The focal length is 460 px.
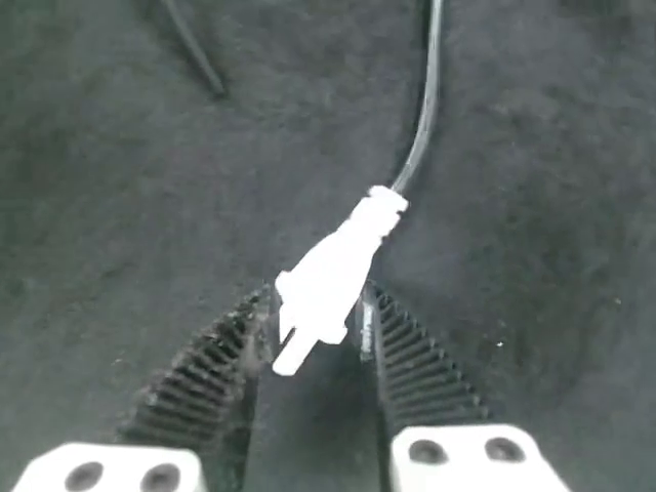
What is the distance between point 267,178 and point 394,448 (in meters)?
0.074

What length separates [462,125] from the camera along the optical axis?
0.125m

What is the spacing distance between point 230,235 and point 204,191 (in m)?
0.014

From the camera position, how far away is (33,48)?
109 mm

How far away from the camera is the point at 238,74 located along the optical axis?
11.5 cm

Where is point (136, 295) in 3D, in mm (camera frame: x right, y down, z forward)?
(-51, 15, 128)

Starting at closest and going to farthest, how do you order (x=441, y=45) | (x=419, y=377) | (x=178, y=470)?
(x=178, y=470) → (x=419, y=377) → (x=441, y=45)

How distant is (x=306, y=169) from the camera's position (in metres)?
0.123

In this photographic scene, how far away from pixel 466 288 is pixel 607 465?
9.0 centimetres

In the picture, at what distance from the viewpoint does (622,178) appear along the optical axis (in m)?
0.134

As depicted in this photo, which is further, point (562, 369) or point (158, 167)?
point (562, 369)

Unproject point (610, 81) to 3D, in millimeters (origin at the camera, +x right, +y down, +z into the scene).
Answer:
(78, -43, 126)

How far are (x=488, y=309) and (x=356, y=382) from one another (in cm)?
4.6

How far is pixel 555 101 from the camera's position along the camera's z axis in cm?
12.6

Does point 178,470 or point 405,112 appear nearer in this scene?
point 178,470

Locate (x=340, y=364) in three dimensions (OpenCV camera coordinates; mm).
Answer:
(6, 38, 140)

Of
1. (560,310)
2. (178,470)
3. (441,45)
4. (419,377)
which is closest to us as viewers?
(178,470)

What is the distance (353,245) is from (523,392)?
7.8 cm

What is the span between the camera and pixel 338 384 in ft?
0.465

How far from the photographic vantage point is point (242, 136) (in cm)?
11.9

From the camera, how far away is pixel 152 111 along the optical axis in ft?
0.379

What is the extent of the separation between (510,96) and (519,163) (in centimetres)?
1.8

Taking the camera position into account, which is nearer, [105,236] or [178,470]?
[178,470]
